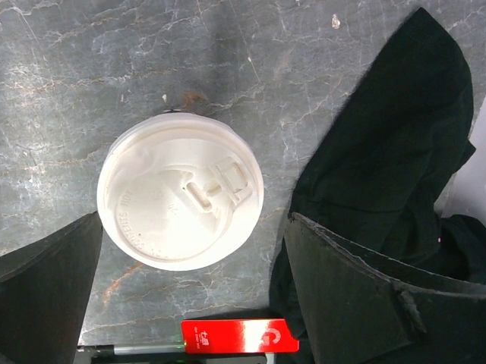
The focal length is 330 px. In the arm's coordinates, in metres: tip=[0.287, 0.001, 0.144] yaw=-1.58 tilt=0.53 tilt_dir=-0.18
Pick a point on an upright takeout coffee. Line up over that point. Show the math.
Upright takeout coffee: pixel (181, 189)
Spot straight below the gripper: (188, 201)
Offset right in the picture ~ -0.004 m
Offset up in the picture ~ 0.007 m
Picture right, in the arm's axes = (cos(yaw), sin(yaw)) = (cos(-1.58), sin(-1.58)) = (-0.009, -1.000)
Picture up, in the arm's axes = (-sin(yaw), cos(yaw)) = (1.000, -0.009)
Move = offset right * picture right + offset up * picture up = -0.004 * (-0.009, -1.000) + 0.007 * (1.000, -0.009) = (0.007, 0.004) m
Goal = tip + move = (0.287, 0.001) + (0.007, 0.004) = (0.294, 0.005) m
Length of the move = sqrt(0.007**2 + 0.004**2) = 0.008 m
Lined up to begin with (within 0.02 m)? 0.008 < 0.02, so yes
